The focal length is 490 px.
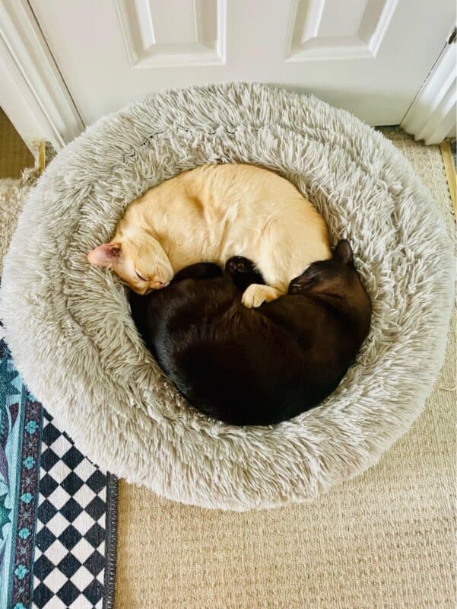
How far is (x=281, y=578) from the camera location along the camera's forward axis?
1097 mm

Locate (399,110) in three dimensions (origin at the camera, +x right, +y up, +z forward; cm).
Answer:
(46, 52, 132)

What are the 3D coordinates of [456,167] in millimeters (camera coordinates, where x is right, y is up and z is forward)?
(643, 385, 1383)

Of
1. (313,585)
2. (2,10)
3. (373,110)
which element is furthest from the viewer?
(373,110)

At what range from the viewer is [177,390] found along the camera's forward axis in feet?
3.29

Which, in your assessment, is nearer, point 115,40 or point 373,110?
point 115,40

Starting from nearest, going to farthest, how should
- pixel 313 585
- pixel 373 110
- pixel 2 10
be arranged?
1. pixel 2 10
2. pixel 313 585
3. pixel 373 110

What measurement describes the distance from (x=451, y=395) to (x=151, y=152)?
92 cm

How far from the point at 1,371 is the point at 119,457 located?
0.42 m

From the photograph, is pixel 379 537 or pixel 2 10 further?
pixel 379 537

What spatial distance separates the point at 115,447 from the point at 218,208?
54cm

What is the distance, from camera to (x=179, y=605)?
3.55 ft

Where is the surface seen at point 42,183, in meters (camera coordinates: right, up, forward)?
(-0.41, 0.27, 1.09)

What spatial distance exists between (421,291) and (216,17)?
2.32 ft

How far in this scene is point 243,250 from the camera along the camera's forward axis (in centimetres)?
110

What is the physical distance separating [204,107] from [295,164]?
0.24 meters

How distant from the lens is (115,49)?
3.42 ft

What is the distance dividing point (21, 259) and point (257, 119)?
61cm

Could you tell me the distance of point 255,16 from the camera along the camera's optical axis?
98 centimetres

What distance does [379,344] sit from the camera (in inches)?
40.4

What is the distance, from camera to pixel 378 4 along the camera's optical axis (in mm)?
1012

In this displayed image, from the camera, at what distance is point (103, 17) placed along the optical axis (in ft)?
3.16
